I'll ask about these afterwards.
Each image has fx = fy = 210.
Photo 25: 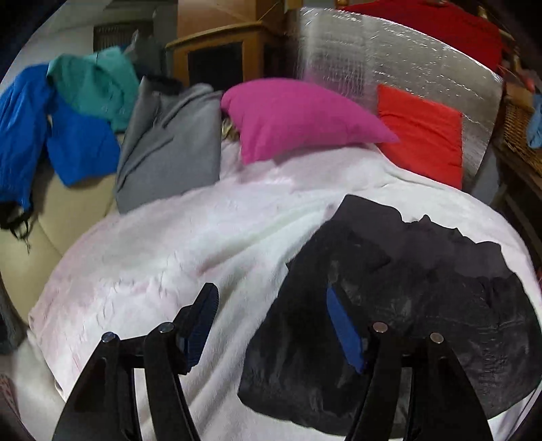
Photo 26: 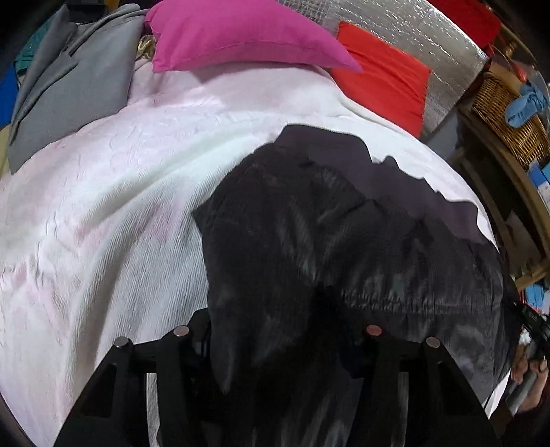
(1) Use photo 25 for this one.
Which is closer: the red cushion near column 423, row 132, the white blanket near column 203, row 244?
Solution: white blanket
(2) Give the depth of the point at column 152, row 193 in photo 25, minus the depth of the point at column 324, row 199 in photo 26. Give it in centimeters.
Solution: 25.9
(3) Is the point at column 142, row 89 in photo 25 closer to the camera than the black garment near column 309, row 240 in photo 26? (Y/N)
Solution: N.
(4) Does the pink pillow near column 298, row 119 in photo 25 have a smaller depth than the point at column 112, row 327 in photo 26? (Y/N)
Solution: N.
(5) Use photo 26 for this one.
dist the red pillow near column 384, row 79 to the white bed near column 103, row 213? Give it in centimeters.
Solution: 79.5
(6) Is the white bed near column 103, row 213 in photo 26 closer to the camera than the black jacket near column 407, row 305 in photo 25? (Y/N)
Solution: Y.
